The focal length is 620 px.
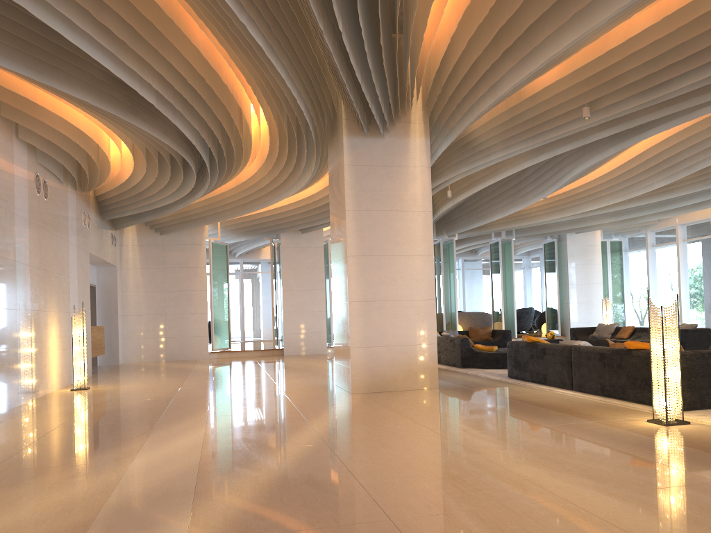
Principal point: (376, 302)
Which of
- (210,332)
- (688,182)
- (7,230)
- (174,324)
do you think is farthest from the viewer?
(210,332)

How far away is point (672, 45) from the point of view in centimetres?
645

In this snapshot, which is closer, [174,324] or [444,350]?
[444,350]

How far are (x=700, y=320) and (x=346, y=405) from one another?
47.8ft

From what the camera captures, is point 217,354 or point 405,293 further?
point 217,354

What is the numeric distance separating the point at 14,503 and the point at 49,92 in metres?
6.03

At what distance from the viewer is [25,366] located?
8.61 metres

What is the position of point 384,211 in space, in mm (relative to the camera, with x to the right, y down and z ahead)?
(104, -1257, 8532)

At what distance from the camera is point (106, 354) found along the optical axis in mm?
16218

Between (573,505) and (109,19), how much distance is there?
17.7 ft

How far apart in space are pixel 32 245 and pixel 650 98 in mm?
8678

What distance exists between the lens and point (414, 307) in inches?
338

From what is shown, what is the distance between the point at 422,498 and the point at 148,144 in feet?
26.1

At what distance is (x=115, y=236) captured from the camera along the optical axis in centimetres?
1621

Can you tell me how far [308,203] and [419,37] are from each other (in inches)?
349

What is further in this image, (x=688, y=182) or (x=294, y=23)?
(x=688, y=182)

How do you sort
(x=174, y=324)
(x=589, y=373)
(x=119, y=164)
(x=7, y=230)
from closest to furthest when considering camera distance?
(x=589, y=373), (x=7, y=230), (x=119, y=164), (x=174, y=324)

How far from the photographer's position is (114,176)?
40.4 ft

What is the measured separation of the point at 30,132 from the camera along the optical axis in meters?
8.77

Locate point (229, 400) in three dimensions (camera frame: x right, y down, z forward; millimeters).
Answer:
(-1933, 1296, 8077)

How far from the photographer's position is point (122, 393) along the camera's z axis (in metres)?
9.41

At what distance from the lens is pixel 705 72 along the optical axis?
21.8 feet

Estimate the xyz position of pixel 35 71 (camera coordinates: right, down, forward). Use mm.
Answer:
(-3384, -2285, 6109)
